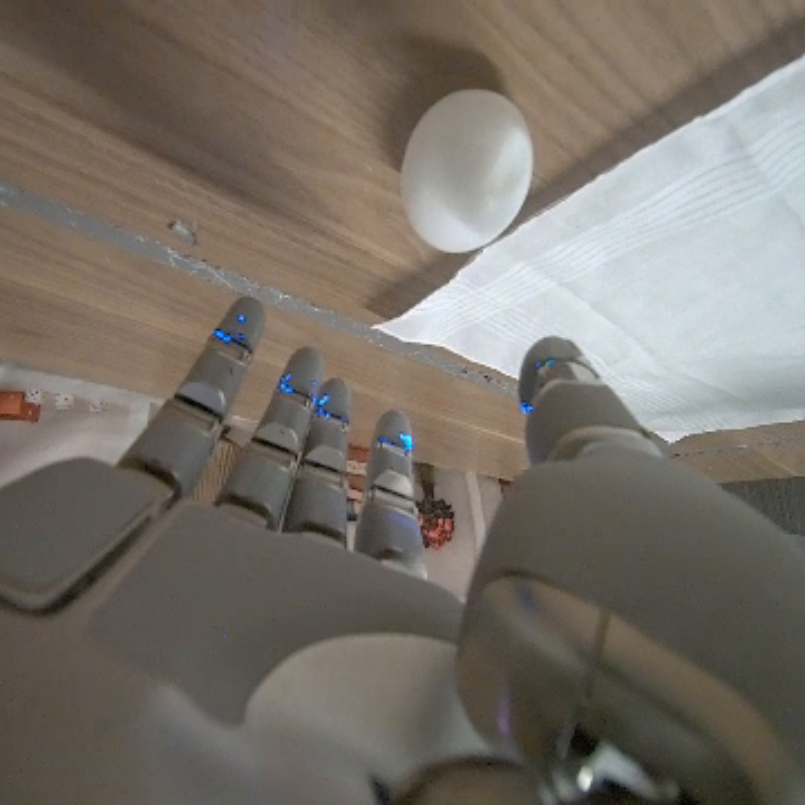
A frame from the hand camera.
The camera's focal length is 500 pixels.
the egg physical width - 4.1 centimetres
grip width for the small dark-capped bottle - not in frame
